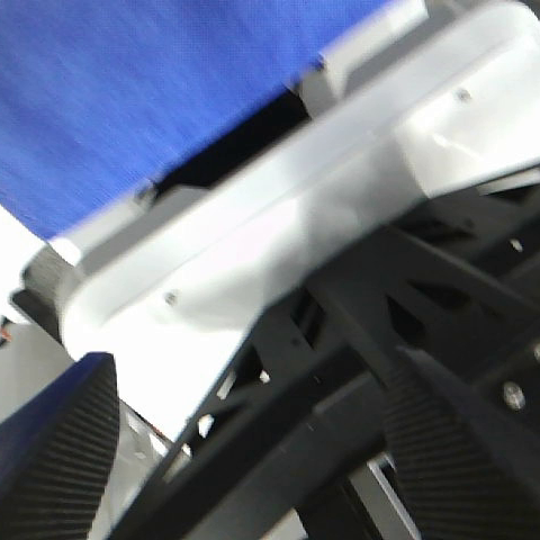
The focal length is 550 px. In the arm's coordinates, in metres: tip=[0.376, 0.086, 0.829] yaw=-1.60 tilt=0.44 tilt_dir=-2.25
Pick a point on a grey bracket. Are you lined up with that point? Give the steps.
Grey bracket: at (322, 225)
Where the gripper would land: (80, 31)
Error right in the image ≈ 0.173 m
Error up in the image ≈ -0.165 m
Image right, in the arm's axes = (cos(yaw), sin(yaw)) = (cos(-1.60), sin(-1.60)) = (-0.029, -1.000)
Image up, in the arm's axes = (-sin(yaw), cos(yaw)) = (1.000, -0.029)
Move = error right · image right + error up · image up = 0.173 · (-0.029, -1.000) + (-0.165) · (1.000, -0.029) = (-0.170, -0.168) m
Goal = tip + move = (0.376, 0.086) + (-0.170, -0.168) = (0.206, -0.082) m
Length of the move = √((-0.170)² + (-0.168)²) = 0.239 m
Lined up (within 0.02 m)? 0.239 ≥ 0.02, so no
